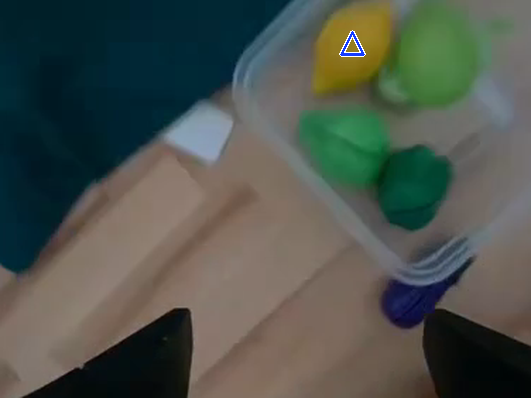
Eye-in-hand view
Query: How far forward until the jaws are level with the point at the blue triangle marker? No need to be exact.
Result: 0.20 meters.
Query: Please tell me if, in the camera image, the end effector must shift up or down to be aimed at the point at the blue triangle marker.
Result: Up.
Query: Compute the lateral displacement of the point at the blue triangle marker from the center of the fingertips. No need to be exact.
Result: Right: 0.04 meters.
